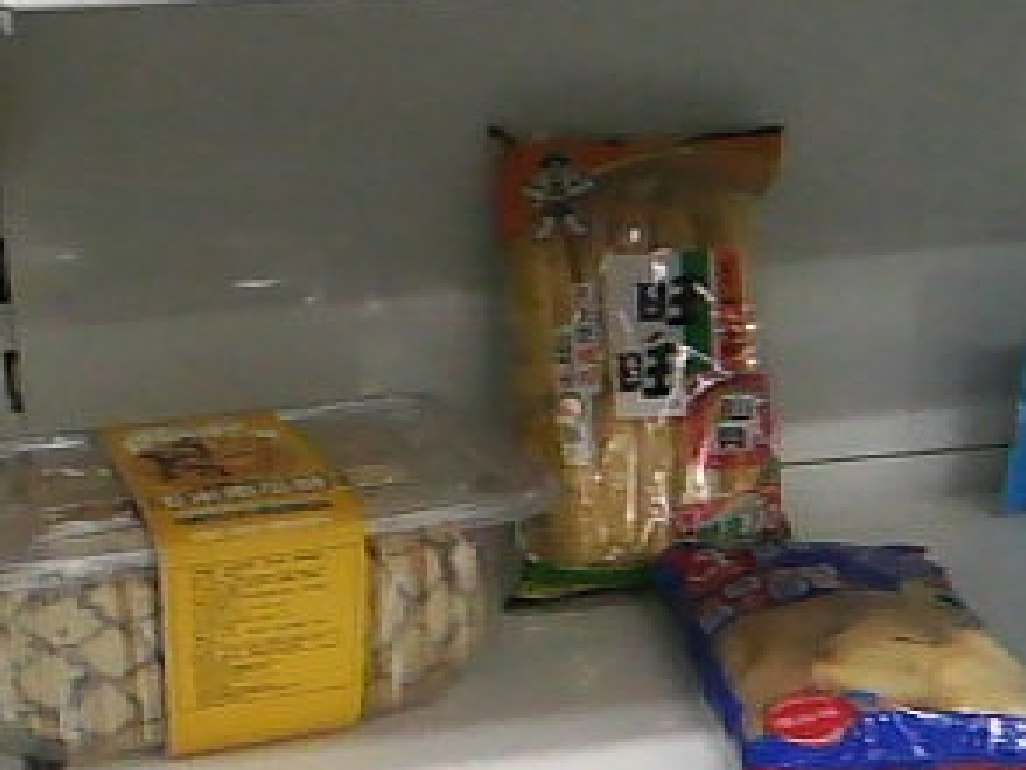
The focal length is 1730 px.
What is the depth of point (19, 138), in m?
0.739
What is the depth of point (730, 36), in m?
0.790
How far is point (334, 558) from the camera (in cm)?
60.7
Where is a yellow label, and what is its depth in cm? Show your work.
Position in the image: (250, 519)
Edges: (163, 591), (362, 547)
Span in pixels = sqrt((362 - 163)**2 + (591 - 547)**2) = 204 px
Real span ~ 7.1 cm
Distance = focal length * real span / span in pixels = 1730 * 7.1 / 204 = 60.2 cm
